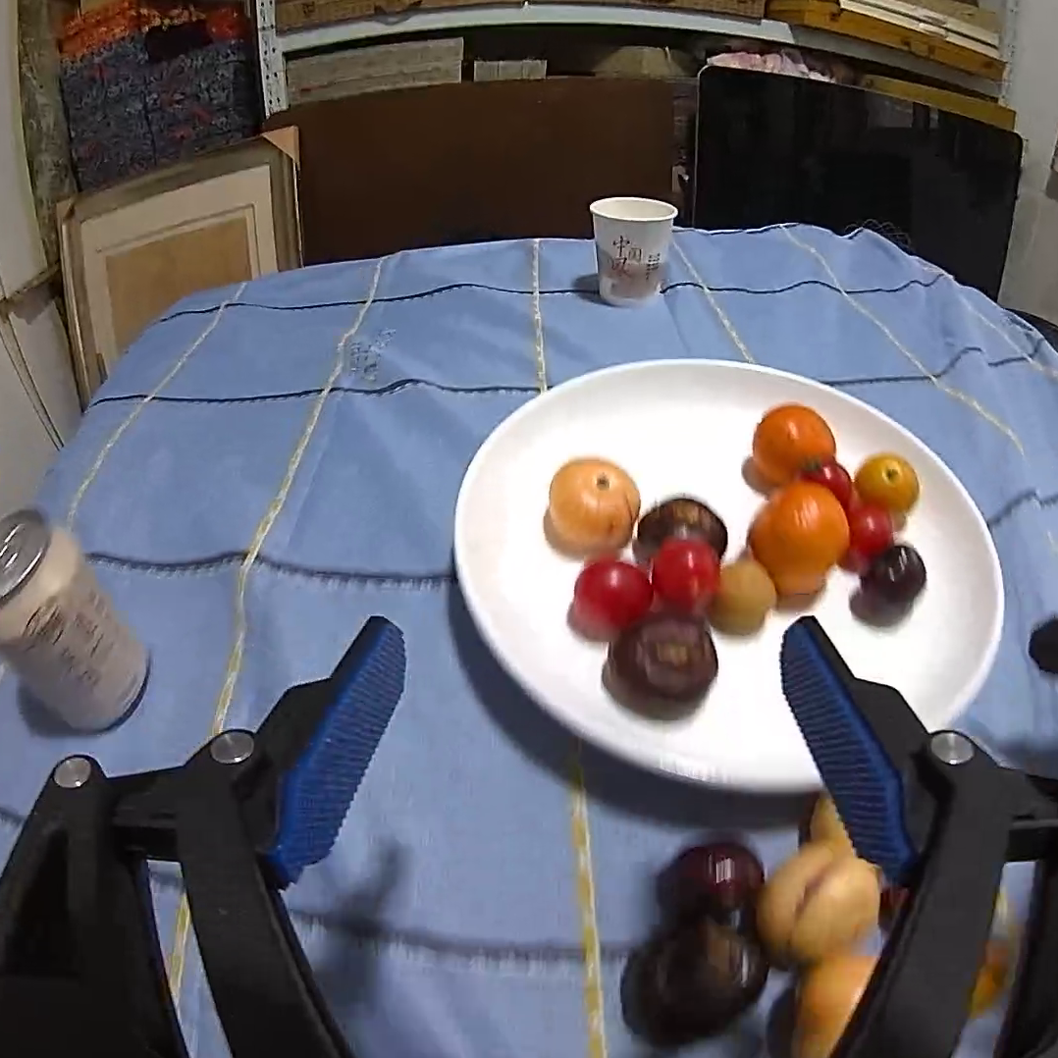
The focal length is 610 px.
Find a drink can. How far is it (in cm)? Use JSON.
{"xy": [95, 656], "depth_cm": 18.0}
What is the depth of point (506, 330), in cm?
46.2
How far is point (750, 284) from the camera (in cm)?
55.0
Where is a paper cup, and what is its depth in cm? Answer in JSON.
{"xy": [629, 226], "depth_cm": 45.1}
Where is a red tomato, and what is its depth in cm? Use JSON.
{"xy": [684, 571], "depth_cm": 22.7}
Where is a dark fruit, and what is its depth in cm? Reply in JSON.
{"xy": [678, 518], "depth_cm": 26.4}
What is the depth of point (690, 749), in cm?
19.7
